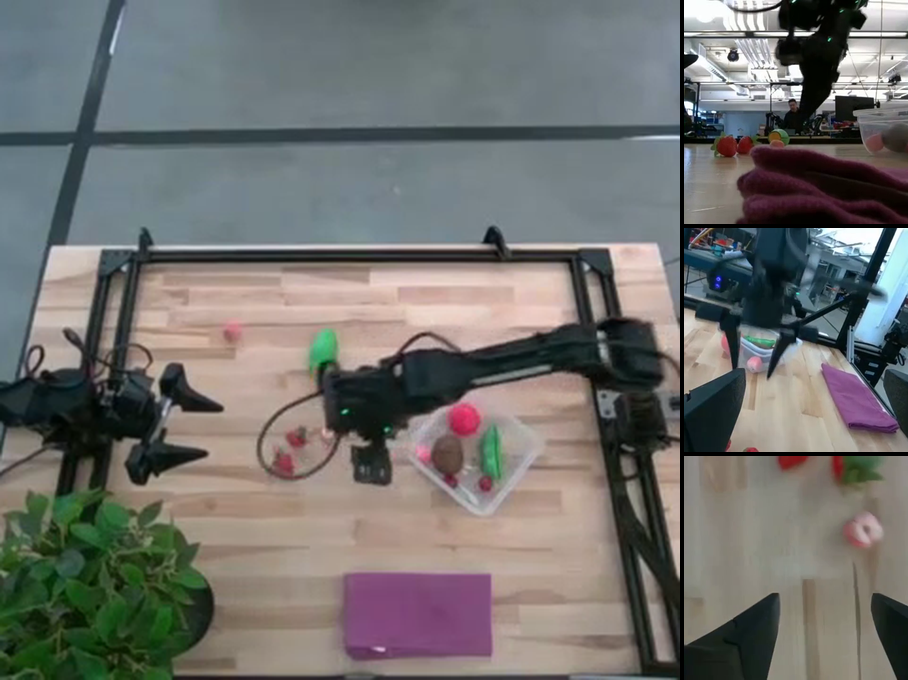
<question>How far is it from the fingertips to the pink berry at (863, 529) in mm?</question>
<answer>65 mm</answer>
